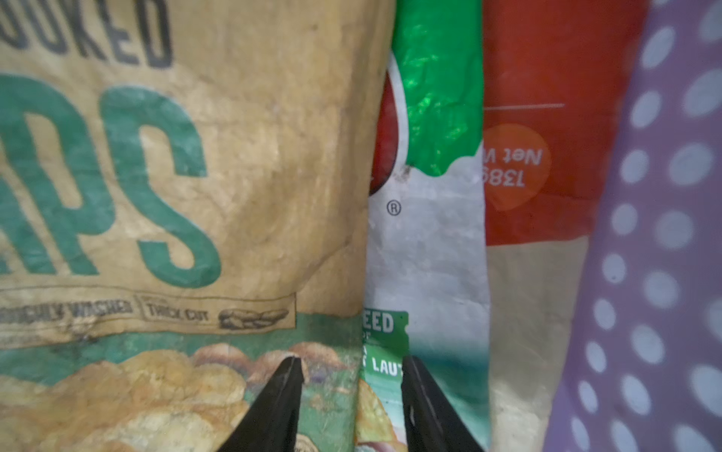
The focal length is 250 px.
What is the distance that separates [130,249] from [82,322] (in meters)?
0.036

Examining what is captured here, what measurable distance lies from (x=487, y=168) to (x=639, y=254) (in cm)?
4.5

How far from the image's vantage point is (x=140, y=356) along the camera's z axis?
9.0 centimetres

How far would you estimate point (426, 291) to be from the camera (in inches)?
3.83

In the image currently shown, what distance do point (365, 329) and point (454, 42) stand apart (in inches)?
3.79

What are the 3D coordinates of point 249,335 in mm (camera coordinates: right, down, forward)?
(-36, 35, 88)

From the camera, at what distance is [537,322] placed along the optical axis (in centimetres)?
9.3

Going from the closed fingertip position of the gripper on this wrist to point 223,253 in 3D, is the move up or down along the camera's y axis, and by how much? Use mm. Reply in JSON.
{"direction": "up", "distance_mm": 43}

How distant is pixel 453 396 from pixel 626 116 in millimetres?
105

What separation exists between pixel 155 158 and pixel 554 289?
0.127 m

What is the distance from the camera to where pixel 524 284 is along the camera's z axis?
3.58 inches

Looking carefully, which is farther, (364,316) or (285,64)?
(364,316)

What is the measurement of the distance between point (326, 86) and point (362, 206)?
0.033 metres

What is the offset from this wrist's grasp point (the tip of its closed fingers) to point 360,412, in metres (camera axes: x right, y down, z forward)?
(0.003, 0.028, 0.019)

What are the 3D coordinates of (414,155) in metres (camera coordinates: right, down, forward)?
(0.021, -0.022, 0.085)

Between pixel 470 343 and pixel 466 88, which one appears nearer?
pixel 466 88

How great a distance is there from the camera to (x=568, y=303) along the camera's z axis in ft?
0.293

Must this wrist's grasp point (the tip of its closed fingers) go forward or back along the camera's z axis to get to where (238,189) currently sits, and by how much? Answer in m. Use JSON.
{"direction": "back", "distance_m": 0.030}

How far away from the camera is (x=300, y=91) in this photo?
0.064m

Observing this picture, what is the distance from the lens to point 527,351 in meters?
0.096

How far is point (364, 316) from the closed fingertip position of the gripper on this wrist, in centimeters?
1.9

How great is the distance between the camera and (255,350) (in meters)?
0.092

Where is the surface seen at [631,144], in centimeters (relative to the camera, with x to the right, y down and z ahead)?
(7.9, -2.2, 7.1)

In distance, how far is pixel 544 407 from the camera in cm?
9.9

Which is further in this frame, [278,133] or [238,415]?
[238,415]
